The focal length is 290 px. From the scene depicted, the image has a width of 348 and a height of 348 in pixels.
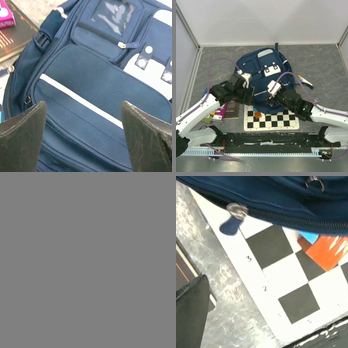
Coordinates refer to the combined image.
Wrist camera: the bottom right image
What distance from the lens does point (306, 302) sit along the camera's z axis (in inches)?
12.11

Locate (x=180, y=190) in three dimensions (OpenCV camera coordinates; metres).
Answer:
(-0.071, -0.062, 0.251)

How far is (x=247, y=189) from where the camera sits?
0.189 meters

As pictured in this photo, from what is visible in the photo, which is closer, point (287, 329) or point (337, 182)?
point (337, 182)

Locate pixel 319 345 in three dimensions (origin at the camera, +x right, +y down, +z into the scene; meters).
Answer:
(0.067, 0.097, 0.331)

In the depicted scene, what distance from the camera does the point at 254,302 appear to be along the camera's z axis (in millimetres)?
301

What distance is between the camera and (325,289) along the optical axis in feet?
1.000

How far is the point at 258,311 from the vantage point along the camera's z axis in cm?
30.5

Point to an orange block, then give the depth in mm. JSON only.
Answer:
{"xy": [325, 248], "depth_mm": 253}

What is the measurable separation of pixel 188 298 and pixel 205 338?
206 millimetres

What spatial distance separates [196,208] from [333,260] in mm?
133

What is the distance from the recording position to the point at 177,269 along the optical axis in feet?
0.872

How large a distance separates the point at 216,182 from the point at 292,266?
13.3cm

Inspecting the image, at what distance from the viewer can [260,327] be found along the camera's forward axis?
0.313 meters

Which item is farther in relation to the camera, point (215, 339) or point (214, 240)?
point (215, 339)

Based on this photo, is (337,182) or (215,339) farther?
(215,339)

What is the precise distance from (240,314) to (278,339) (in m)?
0.054

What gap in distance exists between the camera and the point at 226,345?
31.5cm
